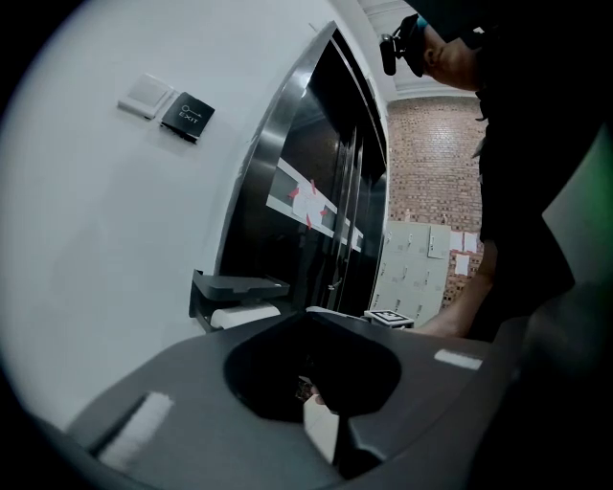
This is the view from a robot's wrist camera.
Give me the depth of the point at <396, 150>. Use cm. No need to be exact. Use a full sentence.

The point at <396, 150> lies at roughly 222 cm from the camera.

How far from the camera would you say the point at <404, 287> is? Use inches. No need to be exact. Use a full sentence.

The z-distance from the camera to the point at <404, 287> is 66 in.

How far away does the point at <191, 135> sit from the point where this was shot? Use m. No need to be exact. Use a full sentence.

The camera sees the point at <191, 135> at a depth of 0.19 m.

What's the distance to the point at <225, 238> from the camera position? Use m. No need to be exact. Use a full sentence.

The estimated depth of the point at <225, 238> from the camera is 0.26 m.

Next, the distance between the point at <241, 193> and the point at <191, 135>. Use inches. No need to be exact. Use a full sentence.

The vector from the point at <241, 193> to the point at <191, 135> has a length of 6 in.

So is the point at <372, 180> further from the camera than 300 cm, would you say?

No.

